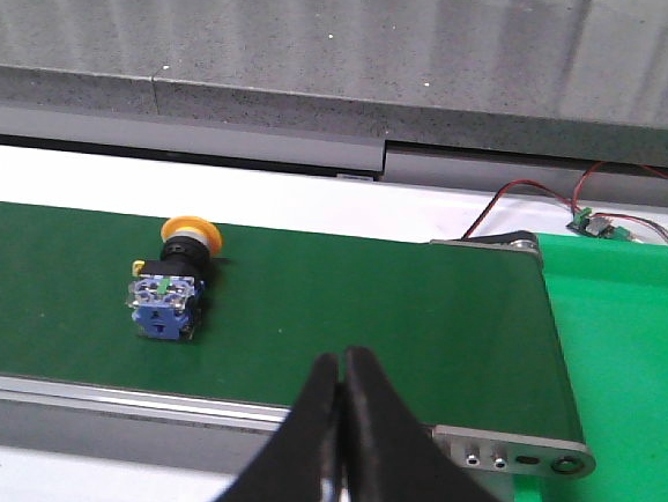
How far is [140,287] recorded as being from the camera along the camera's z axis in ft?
1.045

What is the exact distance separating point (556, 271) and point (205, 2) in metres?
0.547

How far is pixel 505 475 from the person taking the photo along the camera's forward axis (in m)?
0.307

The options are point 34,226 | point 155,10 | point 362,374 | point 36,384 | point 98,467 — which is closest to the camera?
point 362,374

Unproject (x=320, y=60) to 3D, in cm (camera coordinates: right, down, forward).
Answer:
(-1.4, -19.9, 59.3)

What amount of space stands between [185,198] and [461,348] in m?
0.328

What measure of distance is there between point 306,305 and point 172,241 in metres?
0.091

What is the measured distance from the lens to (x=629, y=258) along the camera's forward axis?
46.2cm

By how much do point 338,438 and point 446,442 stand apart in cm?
22.0

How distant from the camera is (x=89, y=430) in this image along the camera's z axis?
0.325m

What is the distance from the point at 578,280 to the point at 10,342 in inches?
16.22

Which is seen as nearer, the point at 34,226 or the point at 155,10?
the point at 34,226

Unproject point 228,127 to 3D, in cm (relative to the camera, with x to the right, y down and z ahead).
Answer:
(-10.6, -12.4, 57.0)

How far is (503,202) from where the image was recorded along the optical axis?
1.840 ft

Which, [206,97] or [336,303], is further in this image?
[206,97]

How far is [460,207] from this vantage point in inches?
21.79

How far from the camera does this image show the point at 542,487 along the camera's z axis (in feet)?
1.026

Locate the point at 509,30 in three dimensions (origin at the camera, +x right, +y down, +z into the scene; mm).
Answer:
(214, -269, 693)

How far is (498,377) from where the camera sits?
0.315 metres

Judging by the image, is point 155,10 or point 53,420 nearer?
point 53,420

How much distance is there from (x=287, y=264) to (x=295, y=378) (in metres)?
0.094

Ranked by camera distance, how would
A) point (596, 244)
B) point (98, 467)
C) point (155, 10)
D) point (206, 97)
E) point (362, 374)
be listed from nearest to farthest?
point (362, 374), point (98, 467), point (596, 244), point (206, 97), point (155, 10)

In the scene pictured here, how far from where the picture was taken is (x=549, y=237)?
1.548 ft
